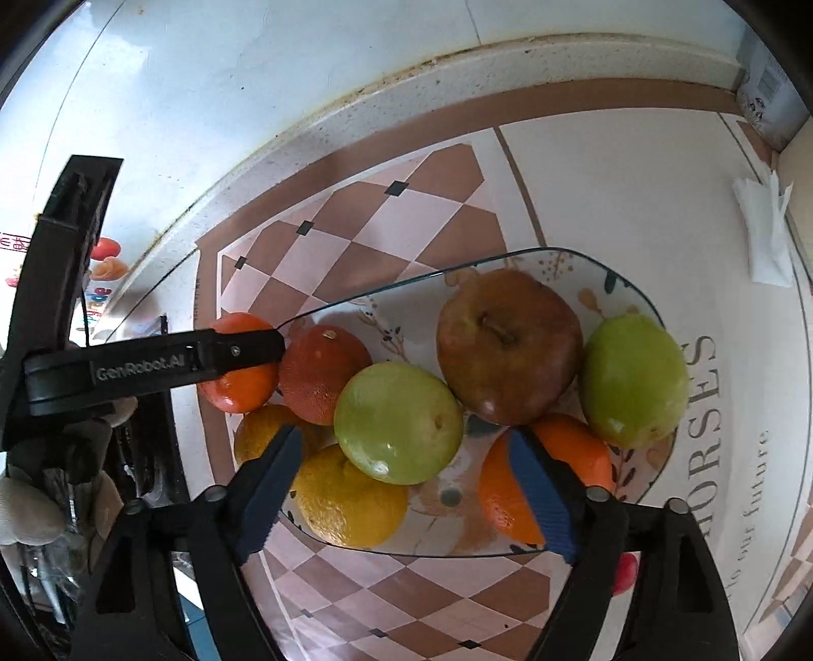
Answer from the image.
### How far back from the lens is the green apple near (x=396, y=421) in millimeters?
About 121 mm.

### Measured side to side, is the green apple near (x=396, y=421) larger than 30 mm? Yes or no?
Yes.

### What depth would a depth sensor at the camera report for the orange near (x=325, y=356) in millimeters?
About 153 mm.

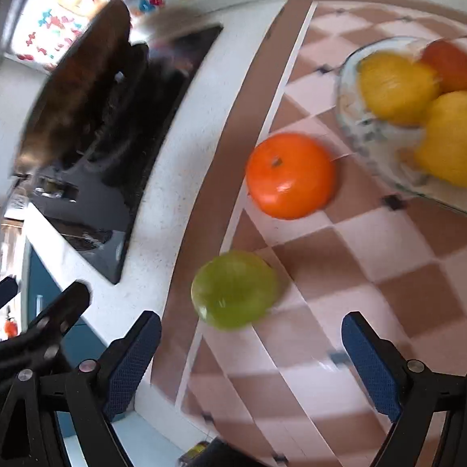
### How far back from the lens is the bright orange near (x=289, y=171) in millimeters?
About 145 mm.

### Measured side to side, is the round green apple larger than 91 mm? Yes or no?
No.

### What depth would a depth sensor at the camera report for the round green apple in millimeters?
About 155 mm.

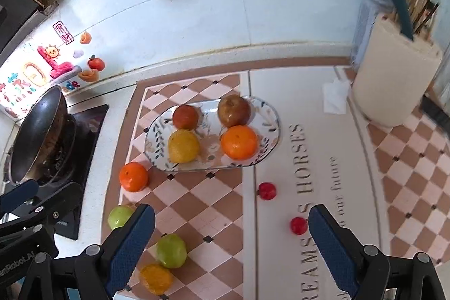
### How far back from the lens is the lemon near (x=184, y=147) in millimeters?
About 360 mm.

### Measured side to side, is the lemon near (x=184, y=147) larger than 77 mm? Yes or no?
No.

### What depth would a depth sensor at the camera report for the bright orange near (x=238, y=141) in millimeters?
About 348 mm.

